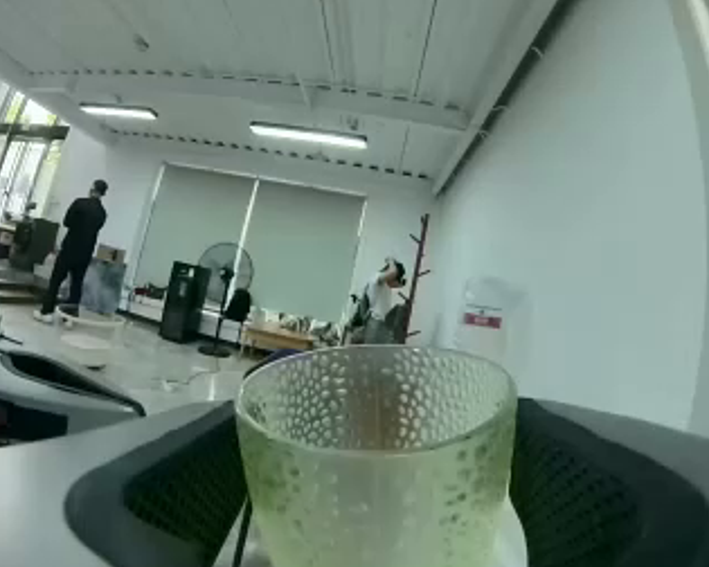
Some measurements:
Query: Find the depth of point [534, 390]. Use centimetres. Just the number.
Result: 131
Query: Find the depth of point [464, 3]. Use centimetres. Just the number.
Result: 152
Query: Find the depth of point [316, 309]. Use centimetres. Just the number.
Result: 477
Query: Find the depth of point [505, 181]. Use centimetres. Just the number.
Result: 211
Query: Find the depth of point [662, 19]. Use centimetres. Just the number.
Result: 62
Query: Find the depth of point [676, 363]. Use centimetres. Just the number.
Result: 61
